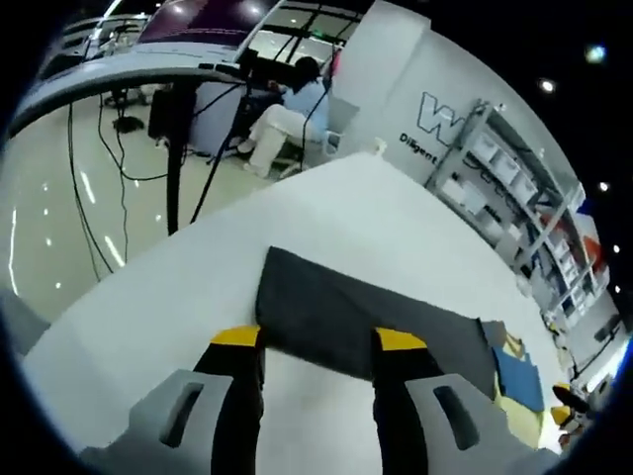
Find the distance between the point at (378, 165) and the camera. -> Its depth is about 0.715 meters.
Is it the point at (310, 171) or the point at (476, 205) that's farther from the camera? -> The point at (476, 205) is further.
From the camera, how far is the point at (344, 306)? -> About 0.171 meters.
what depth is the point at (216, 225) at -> The depth is 0.175 meters.
